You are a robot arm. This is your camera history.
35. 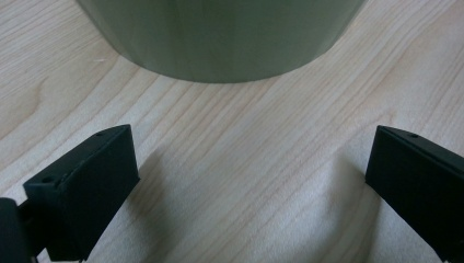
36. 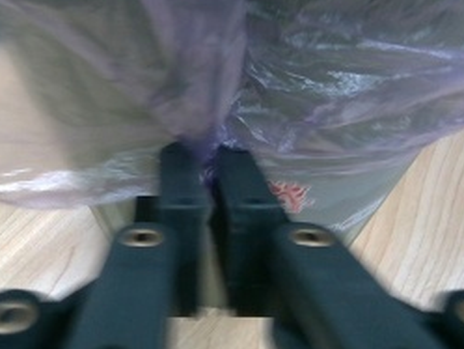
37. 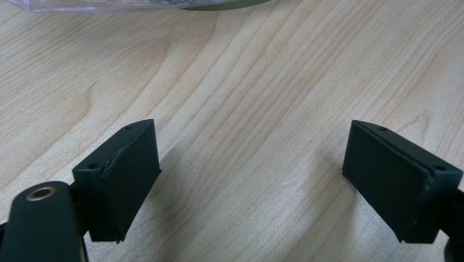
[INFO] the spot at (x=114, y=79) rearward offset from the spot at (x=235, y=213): 29 millimetres
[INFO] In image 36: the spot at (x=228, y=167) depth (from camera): 100 millimetres
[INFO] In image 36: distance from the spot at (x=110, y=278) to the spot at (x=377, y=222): 220 millimetres
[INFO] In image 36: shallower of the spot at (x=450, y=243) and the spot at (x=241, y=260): the spot at (x=241, y=260)
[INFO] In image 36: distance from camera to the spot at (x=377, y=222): 256 millimetres
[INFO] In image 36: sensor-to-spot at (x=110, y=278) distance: 62 millimetres
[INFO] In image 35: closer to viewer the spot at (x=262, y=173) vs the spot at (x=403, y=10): the spot at (x=262, y=173)
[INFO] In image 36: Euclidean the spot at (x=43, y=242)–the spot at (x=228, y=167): 181 millimetres
